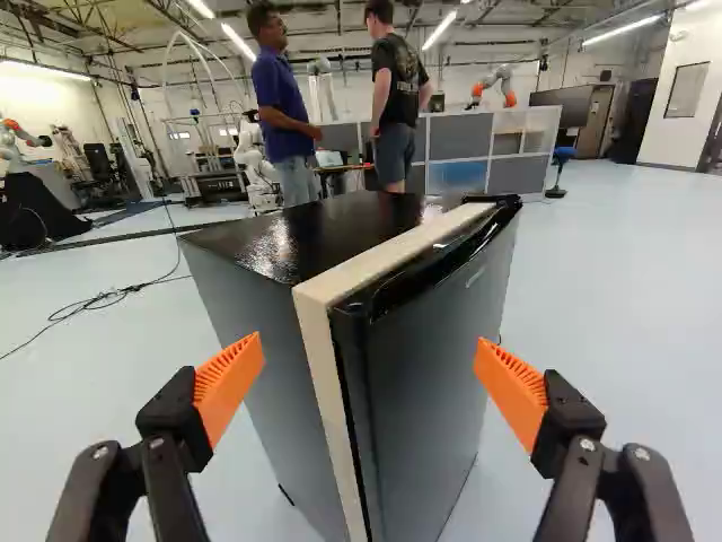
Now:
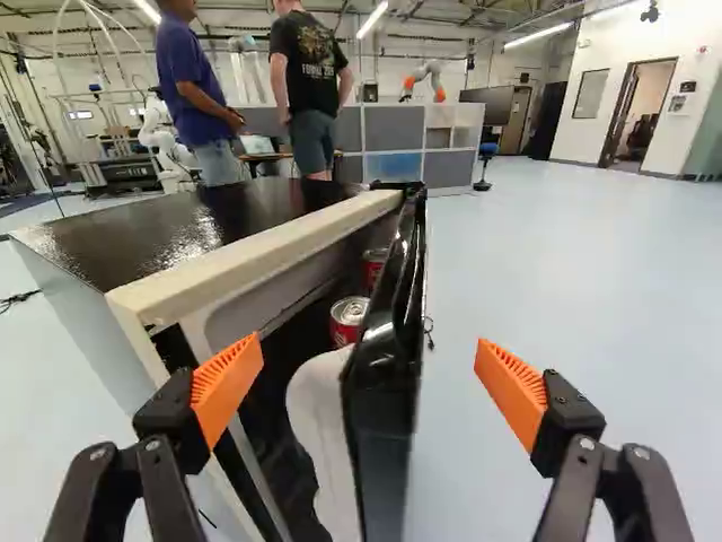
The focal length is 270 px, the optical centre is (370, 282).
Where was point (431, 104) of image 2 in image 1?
[500, 110]
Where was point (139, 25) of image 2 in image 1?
[229, 55]
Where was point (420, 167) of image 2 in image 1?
[485, 174]
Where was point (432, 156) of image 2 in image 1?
[500, 162]
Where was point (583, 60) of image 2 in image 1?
[677, 54]
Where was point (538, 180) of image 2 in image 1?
[623, 186]
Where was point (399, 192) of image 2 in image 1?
[493, 206]
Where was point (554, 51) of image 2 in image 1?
[641, 45]
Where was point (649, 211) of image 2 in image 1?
out of view
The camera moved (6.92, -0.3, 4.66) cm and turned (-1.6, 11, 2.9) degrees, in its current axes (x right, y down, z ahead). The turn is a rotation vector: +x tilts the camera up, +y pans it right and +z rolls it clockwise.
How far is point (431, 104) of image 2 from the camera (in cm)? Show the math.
Same point in image 1: (500, 110)
Lens distortion: small
With the camera's turn undone = (500, 110) rotated by (1.6, -11, -2.9) degrees = (434, 106)
Shift in x = 434 − 431 = 3 px, too small to triangulate
Estimated depth ≈ 359.0 cm
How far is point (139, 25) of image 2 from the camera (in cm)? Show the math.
Same point in image 1: (229, 55)
Lens distortion: too large to triangulate
Estimated depth ≈ 510.6 cm
